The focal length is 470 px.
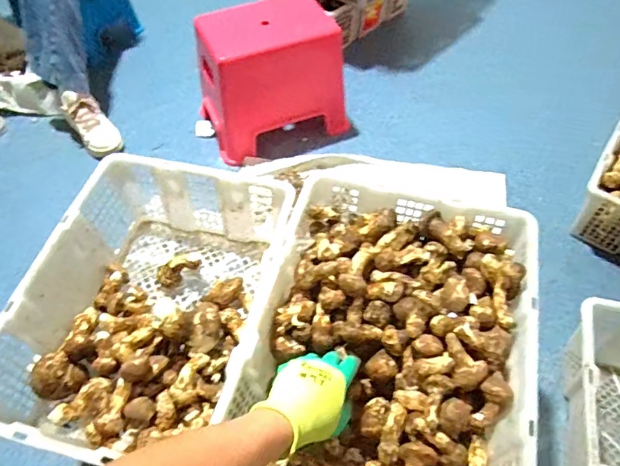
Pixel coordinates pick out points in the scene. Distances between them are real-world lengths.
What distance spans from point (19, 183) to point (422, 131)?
4.054 ft

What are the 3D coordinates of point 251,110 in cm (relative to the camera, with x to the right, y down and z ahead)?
(-16.4, -33.8, 130.7)

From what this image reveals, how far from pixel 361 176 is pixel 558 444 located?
76.0 centimetres

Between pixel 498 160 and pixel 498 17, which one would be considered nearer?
pixel 498 160

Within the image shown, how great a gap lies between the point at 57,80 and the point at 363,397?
1.261m

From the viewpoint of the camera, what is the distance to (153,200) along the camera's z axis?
1002mm

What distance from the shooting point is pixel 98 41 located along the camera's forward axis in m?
1.732

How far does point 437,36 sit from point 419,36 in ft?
0.255

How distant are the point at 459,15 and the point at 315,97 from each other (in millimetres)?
1134

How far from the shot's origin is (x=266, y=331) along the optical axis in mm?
645

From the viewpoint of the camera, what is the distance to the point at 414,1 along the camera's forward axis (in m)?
2.133

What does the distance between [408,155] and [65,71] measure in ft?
3.411

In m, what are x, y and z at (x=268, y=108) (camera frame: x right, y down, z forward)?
(-0.116, -0.349, 1.330)

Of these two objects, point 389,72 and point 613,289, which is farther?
point 389,72

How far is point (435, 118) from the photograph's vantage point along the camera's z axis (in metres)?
1.512

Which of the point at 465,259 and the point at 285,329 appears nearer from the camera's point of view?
the point at 285,329

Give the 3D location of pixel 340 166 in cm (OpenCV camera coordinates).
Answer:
(8.5, -18.9, 133.8)

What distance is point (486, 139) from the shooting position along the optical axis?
1442 millimetres

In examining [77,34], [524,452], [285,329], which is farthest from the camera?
[77,34]

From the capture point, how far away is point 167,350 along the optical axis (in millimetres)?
745

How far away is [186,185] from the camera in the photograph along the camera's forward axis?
876 millimetres

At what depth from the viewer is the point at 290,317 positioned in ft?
2.174

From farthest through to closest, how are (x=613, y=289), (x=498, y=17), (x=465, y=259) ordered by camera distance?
(x=498, y=17), (x=613, y=289), (x=465, y=259)
